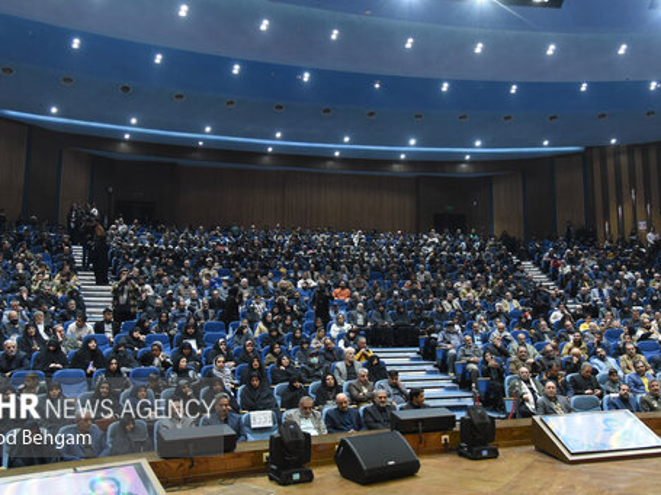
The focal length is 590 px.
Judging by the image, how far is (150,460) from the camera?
2856 mm

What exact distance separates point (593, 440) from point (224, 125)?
12.8m

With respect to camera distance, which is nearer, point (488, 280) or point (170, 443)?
point (170, 443)

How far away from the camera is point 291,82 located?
1235cm

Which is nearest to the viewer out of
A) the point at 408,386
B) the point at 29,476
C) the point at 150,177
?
the point at 29,476

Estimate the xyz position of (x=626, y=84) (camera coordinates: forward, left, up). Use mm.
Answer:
(12177, -6205, 3406)

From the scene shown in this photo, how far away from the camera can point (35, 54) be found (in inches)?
428

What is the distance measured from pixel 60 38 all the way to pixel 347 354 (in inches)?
308

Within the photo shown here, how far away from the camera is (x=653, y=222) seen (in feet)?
51.8

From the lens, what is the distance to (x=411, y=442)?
3.39m

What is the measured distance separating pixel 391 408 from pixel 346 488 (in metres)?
1.90

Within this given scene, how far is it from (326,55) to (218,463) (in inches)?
380

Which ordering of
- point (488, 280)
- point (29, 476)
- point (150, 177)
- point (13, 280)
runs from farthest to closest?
point (150, 177) > point (488, 280) > point (13, 280) > point (29, 476)

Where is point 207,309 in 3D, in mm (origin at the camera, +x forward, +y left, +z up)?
(8800, 1807, -916)

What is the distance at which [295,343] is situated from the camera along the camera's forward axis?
7.71 m

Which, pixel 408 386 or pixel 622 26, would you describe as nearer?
pixel 408 386

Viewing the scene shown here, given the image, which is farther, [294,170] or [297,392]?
[294,170]

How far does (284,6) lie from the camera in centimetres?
1026

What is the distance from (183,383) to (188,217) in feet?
44.0

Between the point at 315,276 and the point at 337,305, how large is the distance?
139cm

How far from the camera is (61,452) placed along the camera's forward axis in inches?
158

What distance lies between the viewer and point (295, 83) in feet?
40.7

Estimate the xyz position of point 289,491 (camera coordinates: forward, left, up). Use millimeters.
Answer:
(2779, 187, -1133)
